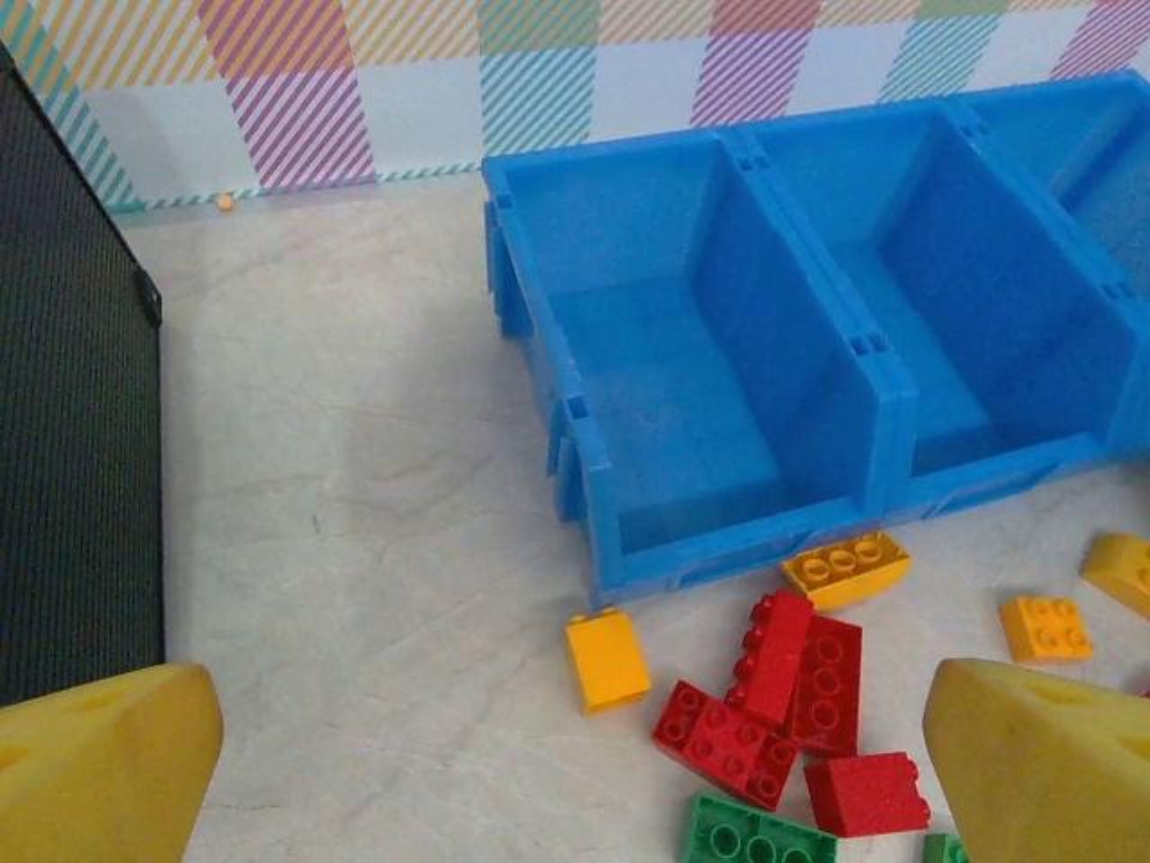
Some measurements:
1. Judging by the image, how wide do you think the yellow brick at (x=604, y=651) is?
34 mm
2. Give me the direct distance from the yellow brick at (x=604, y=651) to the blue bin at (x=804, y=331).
194 mm
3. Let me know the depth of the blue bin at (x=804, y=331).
372 mm
